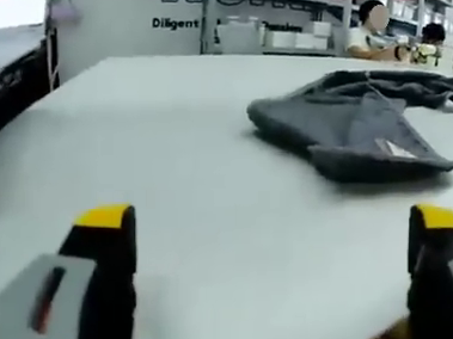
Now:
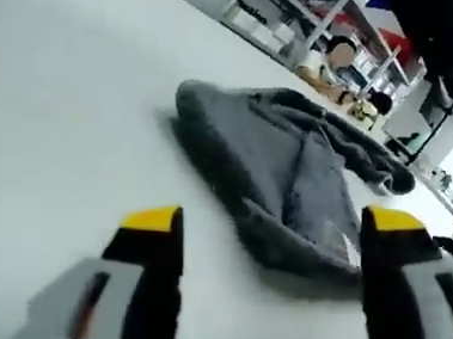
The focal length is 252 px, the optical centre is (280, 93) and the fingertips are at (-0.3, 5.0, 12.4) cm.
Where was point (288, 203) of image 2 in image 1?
[344, 139]
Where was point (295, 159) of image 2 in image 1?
[352, 115]
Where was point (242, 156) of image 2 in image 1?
[302, 128]
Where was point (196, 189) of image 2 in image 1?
[281, 159]
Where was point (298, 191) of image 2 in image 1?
[352, 132]
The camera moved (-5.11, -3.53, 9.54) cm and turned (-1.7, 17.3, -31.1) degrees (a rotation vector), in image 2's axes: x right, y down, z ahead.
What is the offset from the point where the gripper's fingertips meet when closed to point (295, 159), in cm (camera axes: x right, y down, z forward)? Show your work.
In image 1: (352, 115)
Lens distortion: small
Without the rotation = (352, 115) rotated by (1.7, -17.3, 31.1) degrees = (259, 120)
Disparity in y = 120 - 159 = -39 px
Pixels from centre = 120 - 93 = 27 px
Depth = (focal length · move down - pixels from centre · move ahead) / disparity = (252 · (-3.53) - 27 · 9.54) / (-39) = (-889.56 - 257.58) / (-39) = -1147.14 / (-39) = 29.4 cm
Right of the camera ≈ 1.8 cm
Down from the camera ≈ 7.9 cm
From the fingertips = (right, down, depth) - fingertips = (1.8, 7.9, 29.4) - (-0.3, 5.0, 12.4) = (2.1, 2.9, 17.0) cm
Between the fingers? no
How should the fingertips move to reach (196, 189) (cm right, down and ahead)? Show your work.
In image 1: (281, 159)
Lens distortion: too large to triangulate
Depth by eye ≈ 16.6 cm
Right of the camera ≈ -6.1 cm
Down from the camera ≈ 7.0 cm
From the fingertips = (right, down, depth) - fingertips = (-6.1, 7.0, 16.6) - (-0.3, 5.0, 12.4) = (-5.8, 2.0, 4.2) cm
Between the fingers? no
